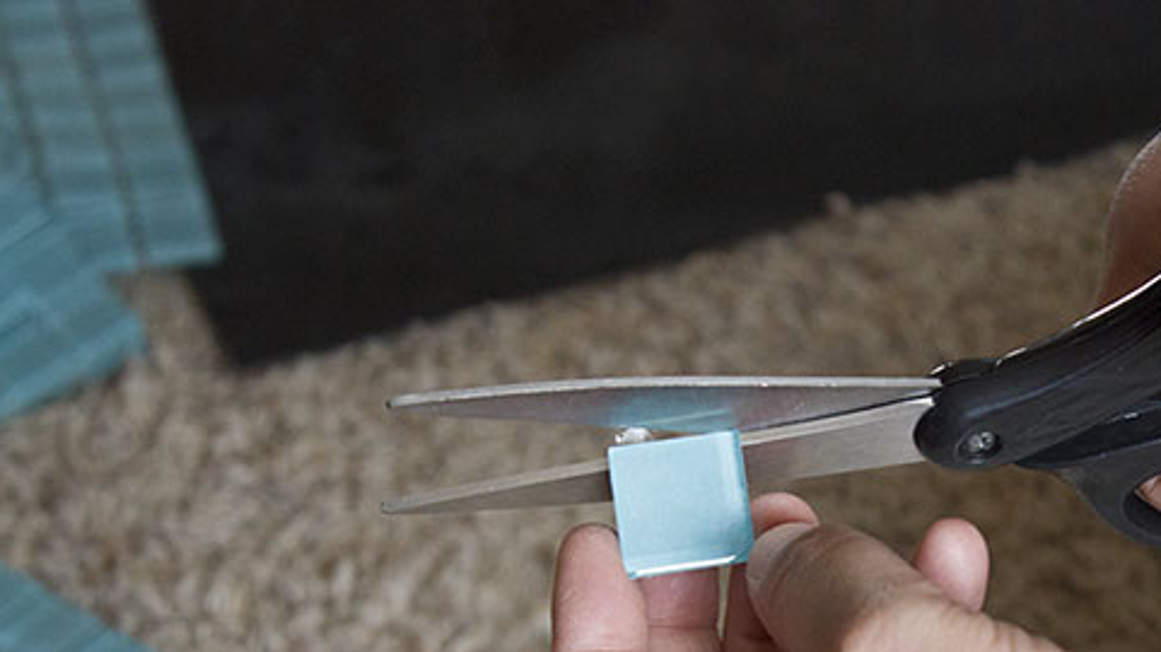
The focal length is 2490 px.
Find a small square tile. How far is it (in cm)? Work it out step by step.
Pixel: (681, 503)
Endpoints: (619, 532), (742, 476)
Size in pixels = sqrt((742 - 619)**2 + (532 - 476)**2) = 135 px
Actual size ~ 2.5 cm
Distance = focal length * actual size / size in pixels = 2490 * 2.5 / 135 = 46.1 cm
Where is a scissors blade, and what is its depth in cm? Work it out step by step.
Pixel: (761, 464)
Endpoints: (384, 508), (930, 406)
Size in pixels = sqrt((930 - 384)**2 + (508 - 406)**2) = 555 px
Actual size ~ 10.2 cm
Distance = focal length * actual size / size in pixels = 2490 * 10.2 / 555 = 45.8 cm
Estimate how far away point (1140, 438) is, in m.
0.459
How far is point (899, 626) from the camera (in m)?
0.409
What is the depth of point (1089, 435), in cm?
45.9
